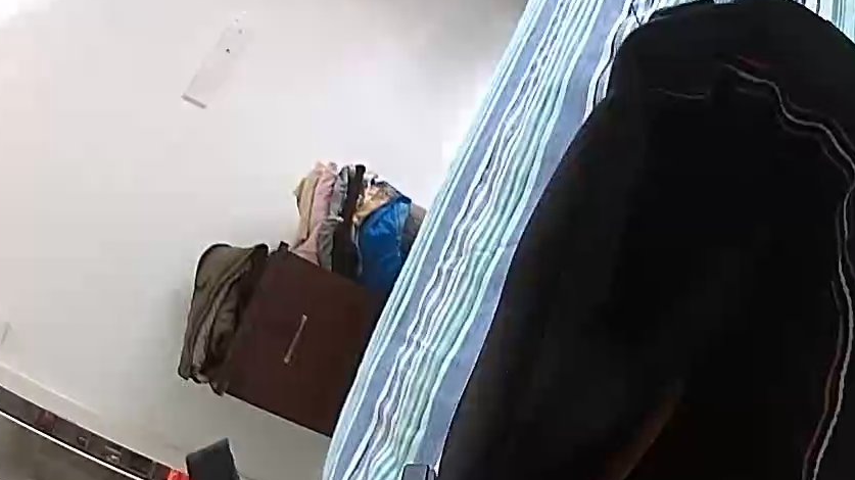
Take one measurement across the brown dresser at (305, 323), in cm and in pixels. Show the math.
Physical span ~ 39.3 cm
Opposite edges: (271, 411), (327, 271)
Span in the image = sqrt((327 - 271)**2 + (411 - 271)**2) = 151 px
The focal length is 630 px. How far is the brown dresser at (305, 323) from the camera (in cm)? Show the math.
Depth = focal length * physical span / span in the image = 630 * 39.3 / 151 = 164.0 cm
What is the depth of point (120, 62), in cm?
174.7
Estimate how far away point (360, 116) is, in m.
2.130
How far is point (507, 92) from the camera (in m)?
0.807
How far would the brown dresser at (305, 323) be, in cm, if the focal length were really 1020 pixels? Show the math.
Depth = focal length * physical span / span in the image = 1020 * 39.3 / 151 = 265.5 cm
